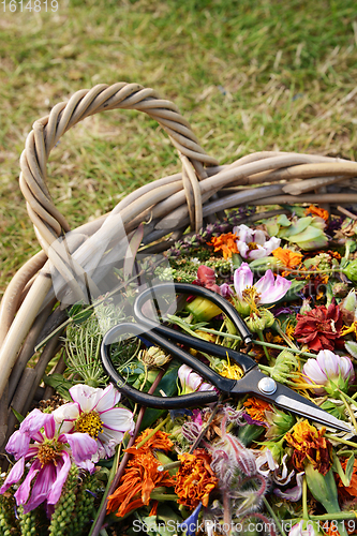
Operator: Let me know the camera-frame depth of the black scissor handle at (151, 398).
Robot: 0.399 m.
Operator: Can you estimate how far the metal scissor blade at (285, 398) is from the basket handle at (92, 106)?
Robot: 0.246 m.
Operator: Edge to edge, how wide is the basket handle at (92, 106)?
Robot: 0.125 m.
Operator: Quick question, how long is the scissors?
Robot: 0.172 m.
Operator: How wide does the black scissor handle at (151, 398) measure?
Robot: 0.045 m.
